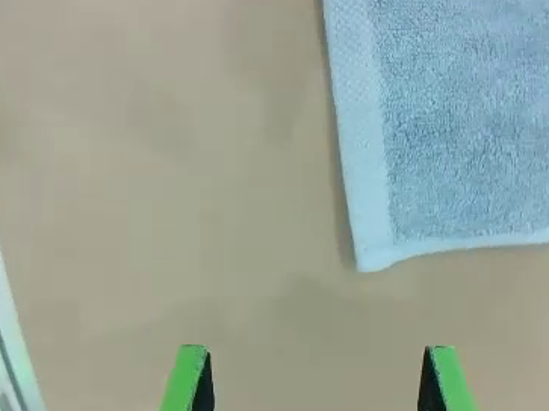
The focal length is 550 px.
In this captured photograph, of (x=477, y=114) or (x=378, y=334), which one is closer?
(x=477, y=114)

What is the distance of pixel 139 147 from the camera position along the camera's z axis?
0.706ft

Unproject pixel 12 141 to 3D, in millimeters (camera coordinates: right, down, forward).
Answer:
(-111, -28, 213)

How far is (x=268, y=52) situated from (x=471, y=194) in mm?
103

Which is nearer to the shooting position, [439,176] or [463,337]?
[439,176]

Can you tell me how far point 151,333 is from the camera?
0.236 meters

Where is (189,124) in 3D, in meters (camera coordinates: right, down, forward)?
(-0.033, -0.032, 0.213)

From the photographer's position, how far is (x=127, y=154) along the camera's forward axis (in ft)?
0.708

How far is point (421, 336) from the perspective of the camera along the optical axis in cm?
23.9

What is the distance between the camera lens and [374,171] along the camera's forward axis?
0.720 feet

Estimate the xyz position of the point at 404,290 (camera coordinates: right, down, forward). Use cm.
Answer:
(5.7, 3.7, 23.3)

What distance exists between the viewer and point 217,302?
23.3cm

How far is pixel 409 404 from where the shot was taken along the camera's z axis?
0.249 metres

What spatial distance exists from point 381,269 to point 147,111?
11.8cm

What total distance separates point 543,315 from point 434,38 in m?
0.140

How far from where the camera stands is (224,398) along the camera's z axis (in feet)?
0.807

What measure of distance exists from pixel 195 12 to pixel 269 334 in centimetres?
13.9

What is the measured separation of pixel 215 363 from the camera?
241 mm

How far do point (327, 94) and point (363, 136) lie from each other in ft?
0.073

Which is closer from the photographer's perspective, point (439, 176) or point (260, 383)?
point (439, 176)
